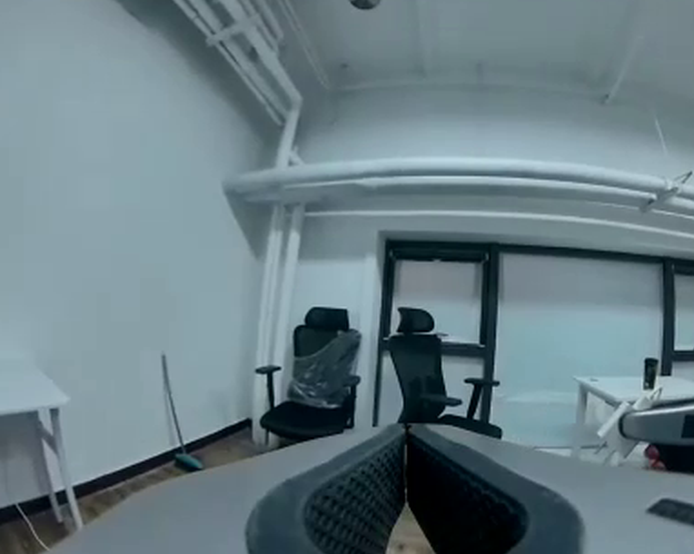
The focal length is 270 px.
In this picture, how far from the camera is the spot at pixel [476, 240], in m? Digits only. 2.17
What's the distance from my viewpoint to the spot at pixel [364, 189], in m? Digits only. 1.99
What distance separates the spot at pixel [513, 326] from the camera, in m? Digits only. 2.05
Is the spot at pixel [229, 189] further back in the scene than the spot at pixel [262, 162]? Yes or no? no
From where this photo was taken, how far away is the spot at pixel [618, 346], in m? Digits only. 1.65
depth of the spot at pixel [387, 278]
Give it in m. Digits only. 2.46
